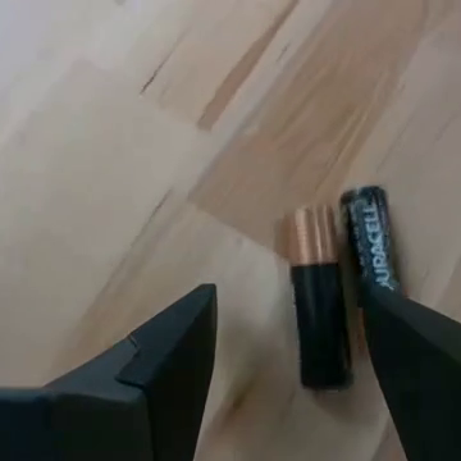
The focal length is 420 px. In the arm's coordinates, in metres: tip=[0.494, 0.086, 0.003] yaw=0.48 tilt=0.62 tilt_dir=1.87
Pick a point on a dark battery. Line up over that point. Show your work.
Dark battery: at (325, 373)
Going straight down, the gripper lands at: (295, 306)
Gap right in the image ≈ 0.008 m
Gap up in the image ≈ -0.017 m
Image right, in the arm's axes = (cos(yaw), sin(yaw)) = (cos(0.48), sin(0.48)) = (0.887, 0.462)
Image up, in the arm's axes = (-sin(yaw), cos(yaw)) = (-0.462, 0.887)
Move = gap right * image right + gap up * image up = 0.008 * (0.887, 0.462) + (-0.017) * (-0.462, 0.887) = (0.015, -0.011) m
Target = tip + move = (0.494, 0.086) + (0.015, -0.011) = (0.509, 0.075) m
Distance to move = sqrt(0.015^2 + (-0.011)^2) = 0.019 m
Lined up to begin with (within 0.02 m)? 0.019 < 0.02, so yes
